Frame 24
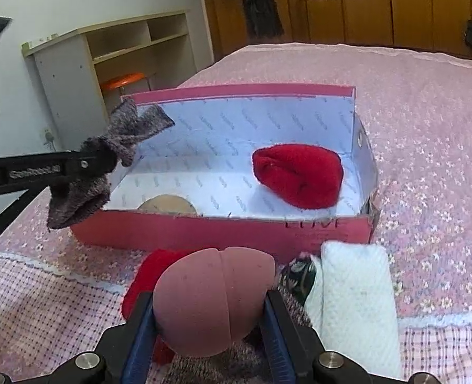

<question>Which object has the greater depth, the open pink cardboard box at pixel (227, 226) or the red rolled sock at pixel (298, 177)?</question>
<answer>The red rolled sock.</answer>
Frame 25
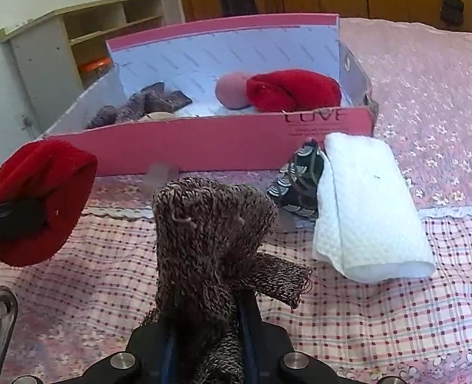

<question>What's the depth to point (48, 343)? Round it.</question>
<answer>0.15m.</answer>
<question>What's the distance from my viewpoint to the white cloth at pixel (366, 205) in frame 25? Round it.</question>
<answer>0.16m.</answer>
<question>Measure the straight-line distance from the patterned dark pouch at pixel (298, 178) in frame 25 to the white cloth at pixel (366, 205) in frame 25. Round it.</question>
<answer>0.04m.</answer>
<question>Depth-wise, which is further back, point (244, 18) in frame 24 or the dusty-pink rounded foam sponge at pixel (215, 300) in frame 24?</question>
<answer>Point (244, 18) in frame 24.</answer>
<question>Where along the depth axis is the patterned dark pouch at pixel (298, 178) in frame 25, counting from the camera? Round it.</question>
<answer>0.18m.</answer>
